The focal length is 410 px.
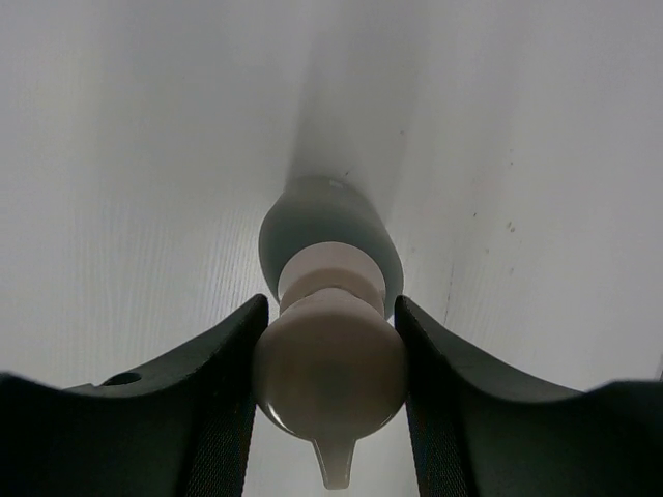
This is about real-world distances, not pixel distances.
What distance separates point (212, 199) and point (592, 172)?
309 mm

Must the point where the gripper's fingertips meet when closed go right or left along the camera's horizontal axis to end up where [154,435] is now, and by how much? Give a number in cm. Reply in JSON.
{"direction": "left", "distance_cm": 2.3}

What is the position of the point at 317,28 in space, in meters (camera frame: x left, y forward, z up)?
(0.014, 0.293, 0.162)

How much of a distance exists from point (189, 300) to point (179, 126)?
13.3 cm

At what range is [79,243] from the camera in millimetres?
303

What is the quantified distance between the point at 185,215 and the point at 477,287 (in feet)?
0.797

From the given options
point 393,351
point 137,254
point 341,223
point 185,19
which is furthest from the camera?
point 137,254

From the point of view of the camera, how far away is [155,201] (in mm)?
303

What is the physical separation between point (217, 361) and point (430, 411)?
0.156ft

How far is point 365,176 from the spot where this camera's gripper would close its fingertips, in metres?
0.184

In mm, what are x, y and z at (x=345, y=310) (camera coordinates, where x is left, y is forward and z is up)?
(-3, 111, -16)

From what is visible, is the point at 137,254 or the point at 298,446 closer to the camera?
the point at 137,254

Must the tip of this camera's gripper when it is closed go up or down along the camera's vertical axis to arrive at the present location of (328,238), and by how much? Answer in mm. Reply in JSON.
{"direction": "up", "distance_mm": 23}

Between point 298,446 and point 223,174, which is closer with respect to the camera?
point 223,174

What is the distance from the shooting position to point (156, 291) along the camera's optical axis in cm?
31.5

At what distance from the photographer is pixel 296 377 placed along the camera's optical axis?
0.351 feet

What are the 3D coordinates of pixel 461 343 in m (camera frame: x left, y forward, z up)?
(-0.030, 0.097, -0.022)

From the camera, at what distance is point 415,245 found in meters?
0.330

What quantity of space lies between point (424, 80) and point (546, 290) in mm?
205

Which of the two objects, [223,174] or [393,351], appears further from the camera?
[223,174]

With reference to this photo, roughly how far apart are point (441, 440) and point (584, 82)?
1.132 ft

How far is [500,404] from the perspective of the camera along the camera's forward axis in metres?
0.053

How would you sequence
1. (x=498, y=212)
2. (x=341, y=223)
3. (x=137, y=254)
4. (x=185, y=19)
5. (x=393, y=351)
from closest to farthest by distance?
(x=393, y=351)
(x=341, y=223)
(x=185, y=19)
(x=137, y=254)
(x=498, y=212)

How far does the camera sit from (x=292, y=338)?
0.356 feet

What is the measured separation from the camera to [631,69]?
32.2 cm

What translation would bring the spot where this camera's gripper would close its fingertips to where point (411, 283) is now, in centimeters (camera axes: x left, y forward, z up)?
(-6.4, 18.6, -1.0)

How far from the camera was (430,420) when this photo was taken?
0.089 m
